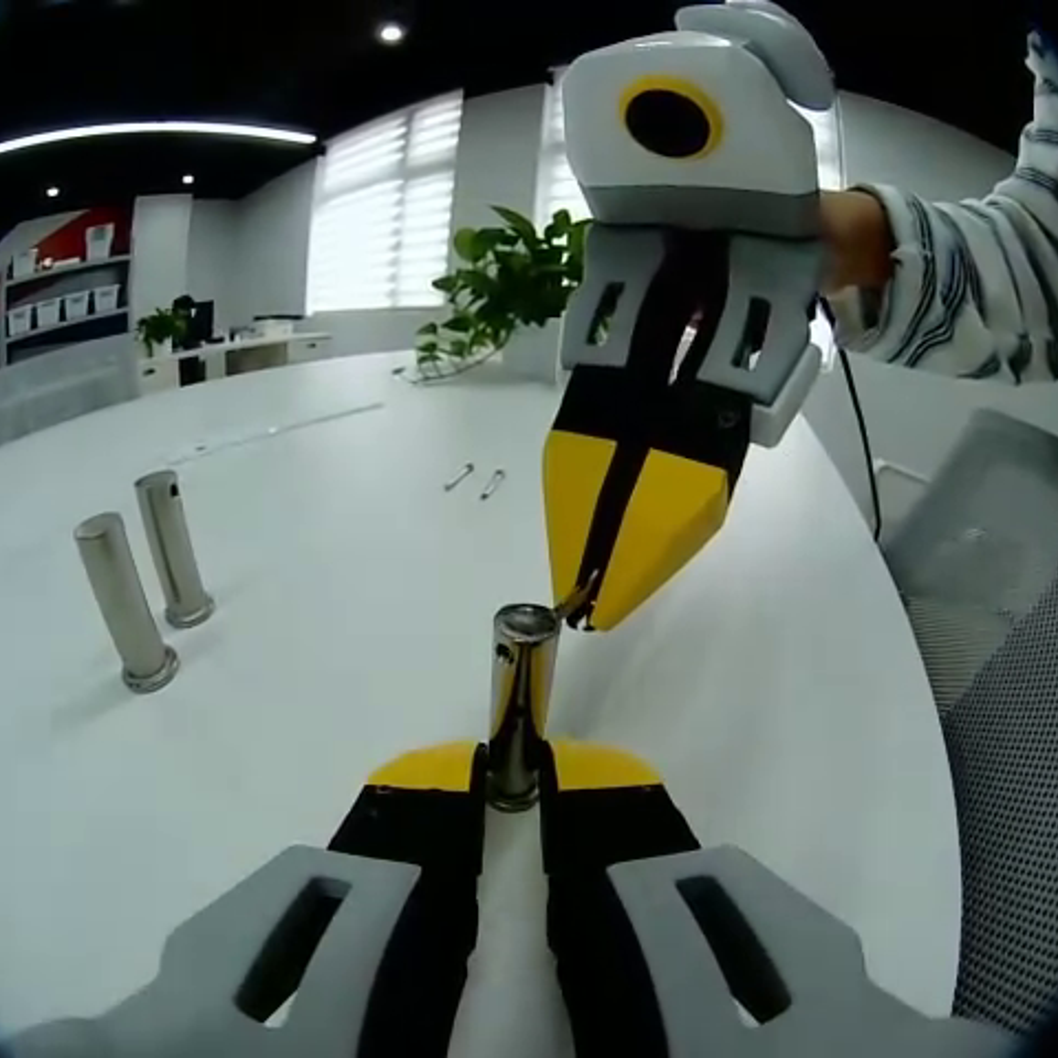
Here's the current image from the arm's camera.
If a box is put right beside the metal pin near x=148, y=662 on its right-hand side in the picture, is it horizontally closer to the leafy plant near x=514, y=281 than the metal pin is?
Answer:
Yes
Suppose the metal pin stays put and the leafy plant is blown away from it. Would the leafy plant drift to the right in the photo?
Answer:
Yes
